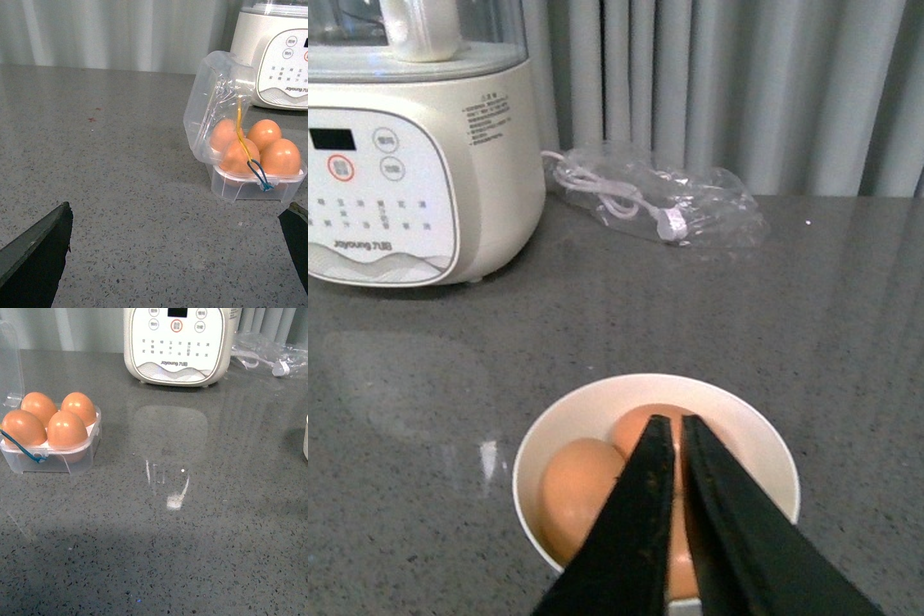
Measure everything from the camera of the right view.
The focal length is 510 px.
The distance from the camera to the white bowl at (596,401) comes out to 251 millimeters.
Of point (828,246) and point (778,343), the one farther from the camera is point (828,246).
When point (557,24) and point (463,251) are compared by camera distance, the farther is point (557,24).
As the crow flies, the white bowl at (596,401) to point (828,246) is 351 millimeters.
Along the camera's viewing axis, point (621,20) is 530 millimeters out.
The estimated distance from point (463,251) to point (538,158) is 140 millimeters.
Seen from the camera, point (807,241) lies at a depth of 519 millimeters.
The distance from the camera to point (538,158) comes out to 475 millimeters.
